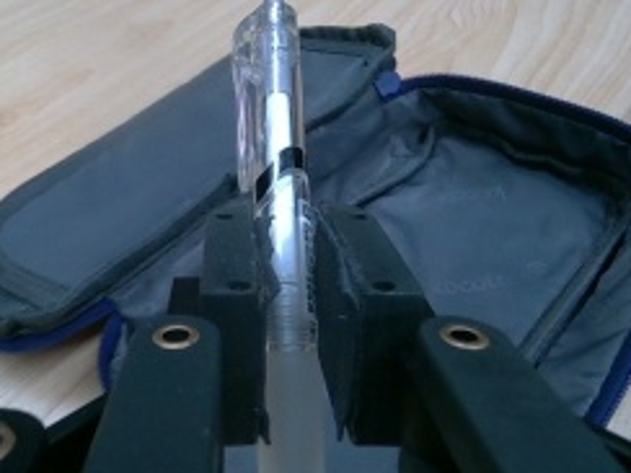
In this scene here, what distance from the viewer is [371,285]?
0.08m

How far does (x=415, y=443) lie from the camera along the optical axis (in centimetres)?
7.7

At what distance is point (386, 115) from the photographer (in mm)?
265

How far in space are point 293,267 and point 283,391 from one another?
21 mm

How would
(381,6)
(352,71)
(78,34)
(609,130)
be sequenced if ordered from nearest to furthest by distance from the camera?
(609,130) → (352,71) → (78,34) → (381,6)

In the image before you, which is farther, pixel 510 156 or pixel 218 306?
pixel 510 156

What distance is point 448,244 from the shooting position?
241 millimetres

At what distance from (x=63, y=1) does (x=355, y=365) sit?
0.38 meters

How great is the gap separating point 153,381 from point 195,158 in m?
0.18

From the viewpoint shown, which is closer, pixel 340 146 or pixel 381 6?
pixel 340 146

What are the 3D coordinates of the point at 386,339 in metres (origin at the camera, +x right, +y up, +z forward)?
(0.009, -0.014, 0.077)

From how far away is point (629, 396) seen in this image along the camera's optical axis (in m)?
0.22

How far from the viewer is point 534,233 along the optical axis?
0.804 feet

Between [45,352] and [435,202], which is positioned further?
[435,202]

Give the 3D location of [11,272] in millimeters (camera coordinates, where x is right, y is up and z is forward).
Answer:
(-112, -14, 194)

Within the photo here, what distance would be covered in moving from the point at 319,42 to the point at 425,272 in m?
0.13

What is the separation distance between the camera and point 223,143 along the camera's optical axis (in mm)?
237

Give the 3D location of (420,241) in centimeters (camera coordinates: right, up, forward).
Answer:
(4.2, -0.2, 24.0)

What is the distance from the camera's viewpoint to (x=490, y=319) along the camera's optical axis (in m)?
0.22

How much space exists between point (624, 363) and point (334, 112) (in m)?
0.14

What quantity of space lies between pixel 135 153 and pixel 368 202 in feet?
0.35

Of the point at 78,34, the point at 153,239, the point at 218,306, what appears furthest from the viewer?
the point at 78,34

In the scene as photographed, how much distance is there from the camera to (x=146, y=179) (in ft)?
0.75
